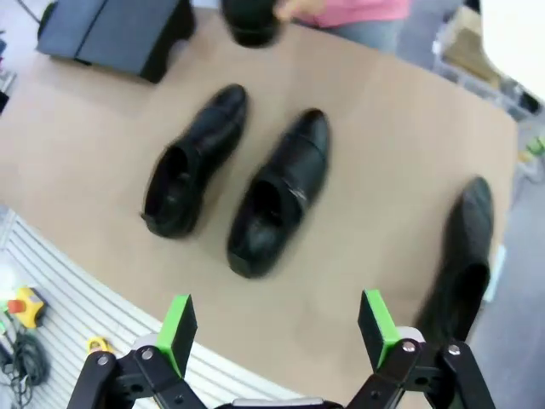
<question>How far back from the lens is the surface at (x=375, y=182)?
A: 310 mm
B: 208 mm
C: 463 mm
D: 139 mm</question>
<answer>C</answer>
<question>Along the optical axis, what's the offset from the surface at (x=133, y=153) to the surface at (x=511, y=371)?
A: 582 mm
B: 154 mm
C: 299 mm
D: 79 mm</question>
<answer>A</answer>
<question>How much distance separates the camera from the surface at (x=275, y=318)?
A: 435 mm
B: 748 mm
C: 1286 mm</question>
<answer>A</answer>
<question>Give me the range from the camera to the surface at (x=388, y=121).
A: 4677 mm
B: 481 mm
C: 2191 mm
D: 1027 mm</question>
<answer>B</answer>
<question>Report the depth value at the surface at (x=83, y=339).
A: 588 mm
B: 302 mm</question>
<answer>A</answer>
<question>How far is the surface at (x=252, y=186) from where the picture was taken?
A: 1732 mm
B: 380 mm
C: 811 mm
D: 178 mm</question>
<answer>B</answer>
